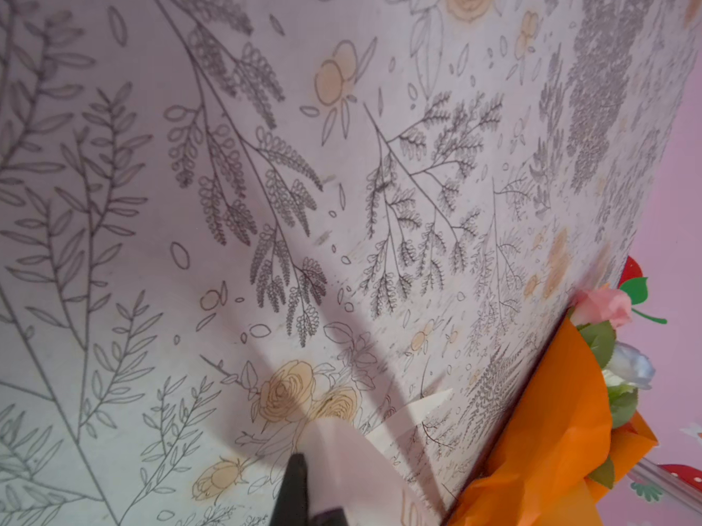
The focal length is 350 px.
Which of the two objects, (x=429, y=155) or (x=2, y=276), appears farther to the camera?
(x=429, y=155)

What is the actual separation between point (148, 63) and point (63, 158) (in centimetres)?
2.5

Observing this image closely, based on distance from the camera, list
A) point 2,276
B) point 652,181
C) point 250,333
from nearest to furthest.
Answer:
point 2,276 → point 250,333 → point 652,181

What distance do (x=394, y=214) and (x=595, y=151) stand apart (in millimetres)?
224

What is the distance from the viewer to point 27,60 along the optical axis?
0.184ft

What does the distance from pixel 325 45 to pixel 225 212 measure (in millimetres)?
51

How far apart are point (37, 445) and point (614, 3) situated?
310 mm

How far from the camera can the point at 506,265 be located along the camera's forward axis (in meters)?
0.250

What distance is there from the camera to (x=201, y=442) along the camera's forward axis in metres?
0.116

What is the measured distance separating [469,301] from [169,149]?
0.198 metres

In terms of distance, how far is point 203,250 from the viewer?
92 millimetres

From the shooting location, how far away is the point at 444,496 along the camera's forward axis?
374mm

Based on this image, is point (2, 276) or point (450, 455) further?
point (450, 455)

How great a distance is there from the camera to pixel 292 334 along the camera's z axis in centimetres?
12.8

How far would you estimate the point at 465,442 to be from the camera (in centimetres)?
34.9

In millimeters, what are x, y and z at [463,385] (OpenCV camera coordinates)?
(83, 88, 281)

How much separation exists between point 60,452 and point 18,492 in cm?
1.2

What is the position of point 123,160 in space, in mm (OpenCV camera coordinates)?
(-50, -21, 71)

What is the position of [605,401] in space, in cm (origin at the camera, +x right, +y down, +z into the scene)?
(23.8, 12.4, 36.5)

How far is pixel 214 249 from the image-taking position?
0.094m

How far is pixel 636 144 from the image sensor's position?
0.358 metres

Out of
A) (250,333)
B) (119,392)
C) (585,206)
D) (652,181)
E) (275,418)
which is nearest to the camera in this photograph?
(119,392)

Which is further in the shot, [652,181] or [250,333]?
[652,181]
